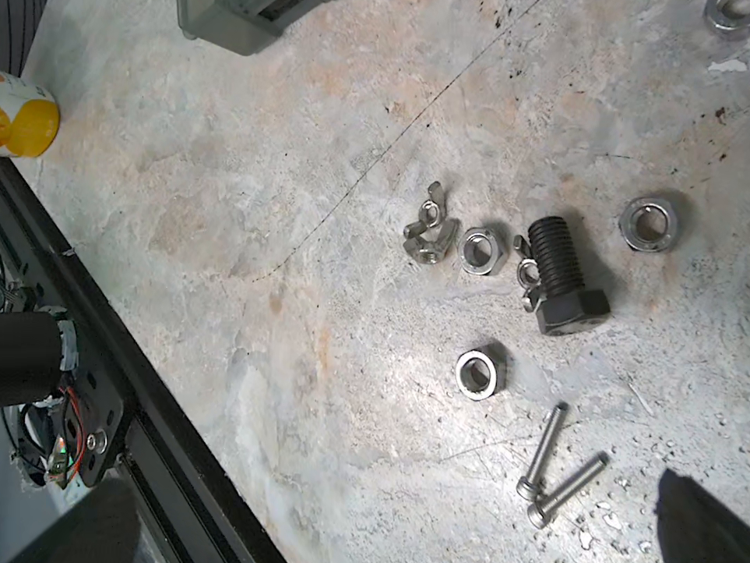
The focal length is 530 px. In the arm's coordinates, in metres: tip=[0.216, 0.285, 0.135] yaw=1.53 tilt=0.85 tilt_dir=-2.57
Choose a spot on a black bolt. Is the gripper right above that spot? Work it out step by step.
Black bolt: pixel (565, 269)
Where the gripper would land: (572, 413)
Error right in the image ≈ 0.005 m
Error up in the image ≈ 0.050 m
Image right, in the arm's axes = (cos(yaw), sin(yaw)) = (cos(1.53), sin(1.53)) = (0.041, 0.999)
Image up, in the arm's axes = (-sin(yaw), cos(yaw)) = (-0.999, 0.041)
Move = error right * image right + error up * image up = 0.005 * (0.041, 0.999) + 0.050 * (-0.999, 0.041) = (-0.050, 0.007) m
Target = tip + move = (0.216, 0.285) + (-0.050, 0.007) = (0.166, 0.292) m
Distance to move = sqrt((-0.050)^2 + 0.007^2) = 0.050 m
Lined up (within 0.02 m)? 0.050 >= 0.02, so no
